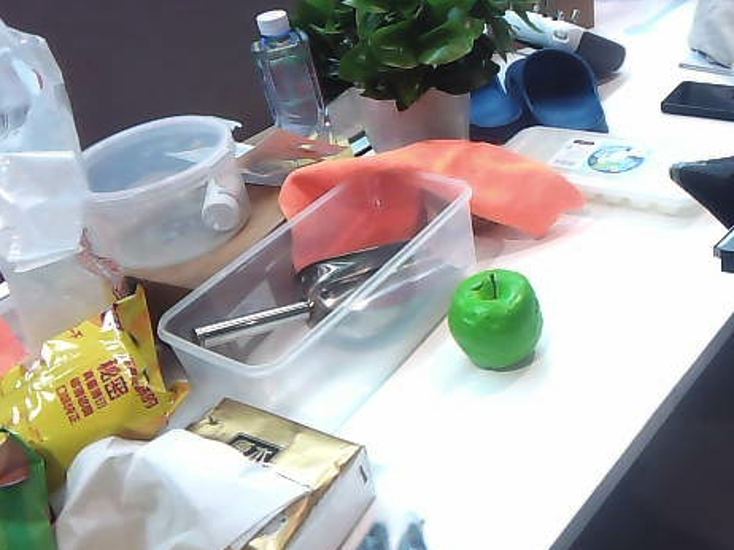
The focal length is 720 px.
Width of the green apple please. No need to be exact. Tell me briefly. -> Close to 8 centimeters.
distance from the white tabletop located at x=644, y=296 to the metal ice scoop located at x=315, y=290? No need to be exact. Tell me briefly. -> Estimated: 31 centimeters.
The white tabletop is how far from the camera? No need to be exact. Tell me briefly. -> 67 centimeters.
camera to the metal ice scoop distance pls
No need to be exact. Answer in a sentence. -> Its depth is about 67 centimeters.
